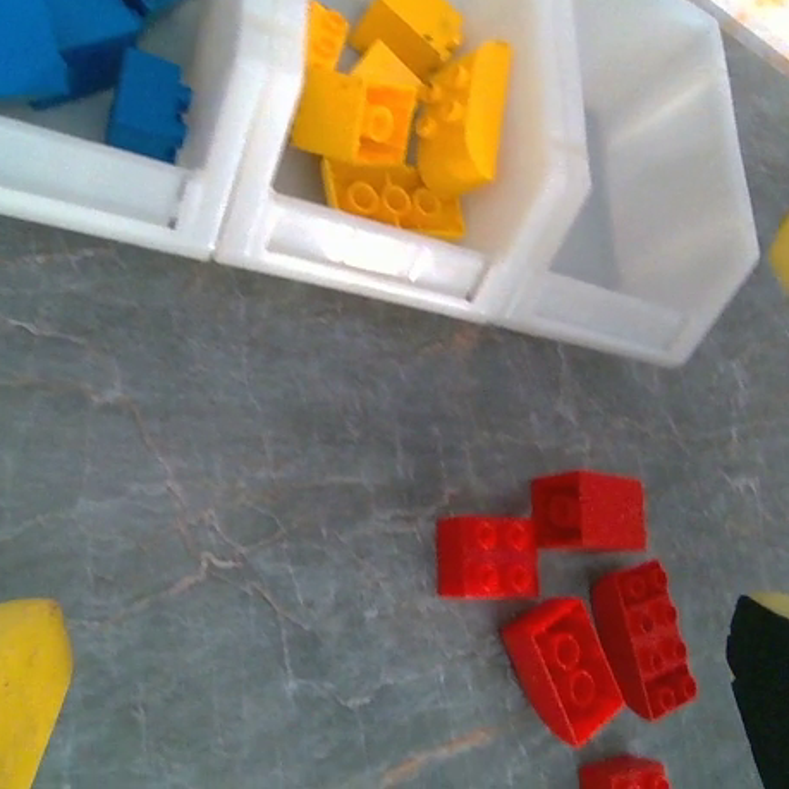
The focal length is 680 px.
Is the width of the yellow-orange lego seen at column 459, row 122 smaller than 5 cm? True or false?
true
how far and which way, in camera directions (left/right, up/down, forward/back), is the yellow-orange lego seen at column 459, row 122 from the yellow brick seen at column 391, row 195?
right by 2.8 cm; up by 2.7 cm; back by 1.2 cm
